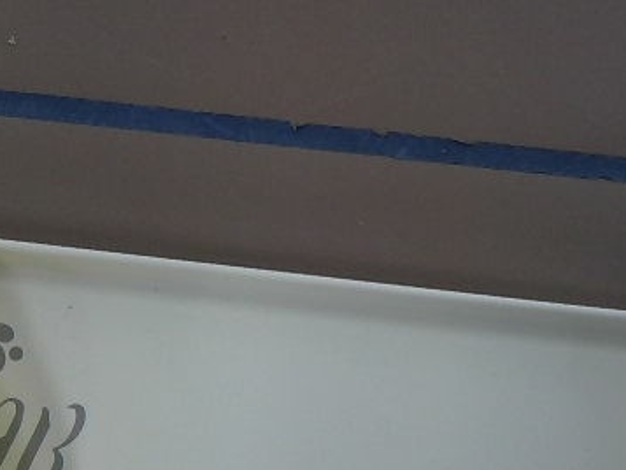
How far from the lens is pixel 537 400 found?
11.59 inches

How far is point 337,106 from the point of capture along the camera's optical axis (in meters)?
0.311

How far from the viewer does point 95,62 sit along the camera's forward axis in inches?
12.25

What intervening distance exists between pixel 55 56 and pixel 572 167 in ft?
0.654

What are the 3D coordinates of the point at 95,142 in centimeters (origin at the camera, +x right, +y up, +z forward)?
(-8.1, 3.4, 30.7)

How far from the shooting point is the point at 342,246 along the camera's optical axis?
303 millimetres

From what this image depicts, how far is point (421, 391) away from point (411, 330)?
0.074 ft

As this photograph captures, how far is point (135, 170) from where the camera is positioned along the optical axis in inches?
12.04

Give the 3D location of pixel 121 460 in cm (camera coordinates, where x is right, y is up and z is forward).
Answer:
(-6.8, -8.1, 29.0)

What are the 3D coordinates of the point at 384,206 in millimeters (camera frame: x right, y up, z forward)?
(27, 11, 306)

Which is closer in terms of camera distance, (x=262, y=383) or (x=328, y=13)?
(x=262, y=383)

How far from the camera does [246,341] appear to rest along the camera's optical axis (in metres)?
0.296

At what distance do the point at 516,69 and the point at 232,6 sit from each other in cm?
11.1

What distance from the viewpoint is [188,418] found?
0.292 metres

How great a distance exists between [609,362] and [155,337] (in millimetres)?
167

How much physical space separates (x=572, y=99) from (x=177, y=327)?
17.2 cm

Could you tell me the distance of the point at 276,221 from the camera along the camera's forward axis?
30.4 centimetres

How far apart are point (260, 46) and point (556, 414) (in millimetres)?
176

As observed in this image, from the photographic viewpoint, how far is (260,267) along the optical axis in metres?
0.302

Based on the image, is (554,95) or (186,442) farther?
(554,95)
